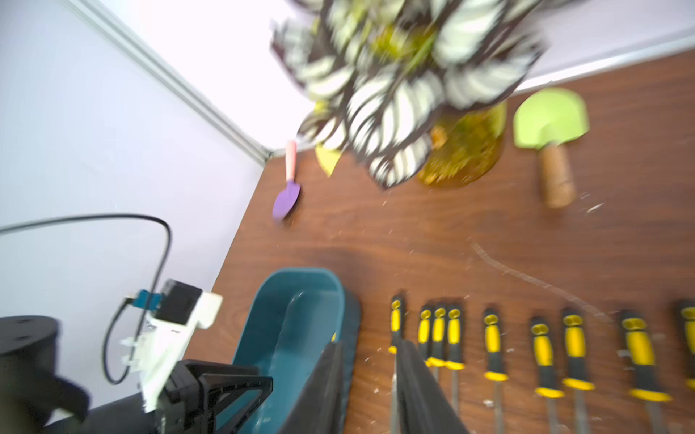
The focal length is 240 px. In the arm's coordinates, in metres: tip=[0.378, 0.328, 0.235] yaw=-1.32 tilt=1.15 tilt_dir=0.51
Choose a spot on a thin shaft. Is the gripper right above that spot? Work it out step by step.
Thin shaft: pixel (580, 405)
Going straight down, the gripper lands at: (468, 389)
Error right in the image ~ 0.090 m
Error up in the image ~ -0.013 m
Image right, in the arm's axes = (cos(yaw), sin(yaw)) = (cos(-1.32), sin(-1.32)) = (0.248, -0.969)
Image up, in the arm's axes = (-sin(yaw), cos(yaw)) = (0.969, 0.248)
Move = error right * image right + error up * image up = 0.090 * (0.248, -0.969) + (-0.013) * (0.969, 0.248) = (0.010, -0.090) m
New position = tip + move = (0.378, 0.328) + (0.010, -0.090) = (0.388, 0.238) m
Length of the move = sqrt(0.010**2 + (-0.090)**2) = 0.091 m
Lined up (within 0.02 m)? 0.091 >= 0.02, so no
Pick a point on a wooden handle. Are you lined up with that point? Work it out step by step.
Wooden handle: pixel (556, 172)
Going straight down, the gripper lands at: (468, 389)
Error right in the image ~ 0.149 m
Error up in the image ~ 0.195 m
Image right, in the arm's axes = (cos(yaw), sin(yaw)) = (cos(-1.32), sin(-1.32)) = (0.248, -0.969)
Image up, in the arm's axes = (-sin(yaw), cos(yaw)) = (0.969, 0.248)
Move = error right * image right + error up * image up = 0.149 * (0.248, -0.969) + 0.195 * (0.969, 0.248) = (0.226, -0.096) m
New position = tip + move = (0.378, 0.328) + (0.226, -0.096) = (0.604, 0.232) m
Length of the move = sqrt(0.226**2 + (-0.096)**2) = 0.246 m
Lined up (within 0.02 m)? 0.246 >= 0.02, so no
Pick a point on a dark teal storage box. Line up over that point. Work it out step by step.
Dark teal storage box: pixel (302, 308)
Going straight down, the gripper lands at: (468, 389)
Error right in the image ~ -0.231 m
Error up in the image ~ 0.107 m
Image right, in the arm's axes = (cos(yaw), sin(yaw)) = (cos(-1.32), sin(-1.32)) = (0.248, -0.969)
Image up, in the arm's axes = (-sin(yaw), cos(yaw)) = (0.969, 0.248)
Move = error right * image right + error up * image up = -0.231 * (0.248, -0.969) + 0.107 * (0.969, 0.248) = (0.046, 0.250) m
New position = tip + move = (0.378, 0.328) + (0.046, 0.250) = (0.424, 0.578) m
Length of the move = sqrt(0.046**2 + 0.250**2) = 0.254 m
Lined up already (within 0.02 m)? 0.254 >= 0.02, so no
